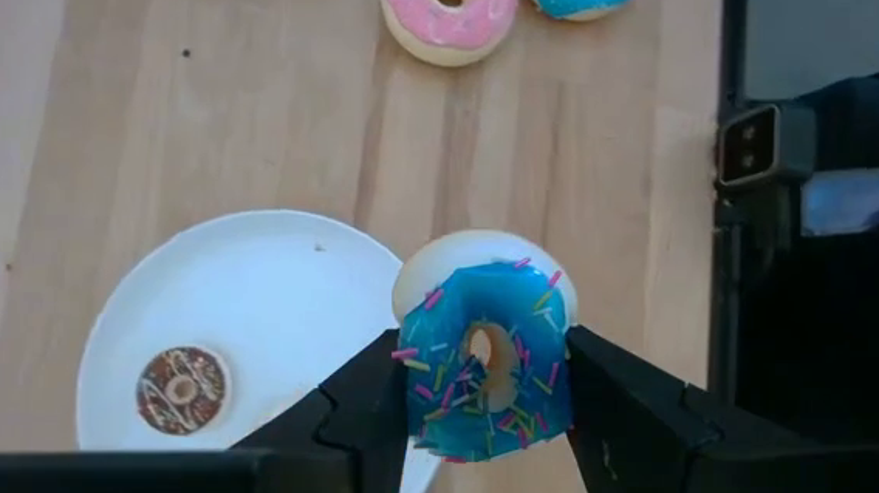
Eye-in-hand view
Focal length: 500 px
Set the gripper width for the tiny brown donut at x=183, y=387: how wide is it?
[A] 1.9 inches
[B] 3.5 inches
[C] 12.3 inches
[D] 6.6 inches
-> A
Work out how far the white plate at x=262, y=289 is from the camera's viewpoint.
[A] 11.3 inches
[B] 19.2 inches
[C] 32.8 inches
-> A
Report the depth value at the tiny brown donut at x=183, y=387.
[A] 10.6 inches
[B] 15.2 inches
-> A
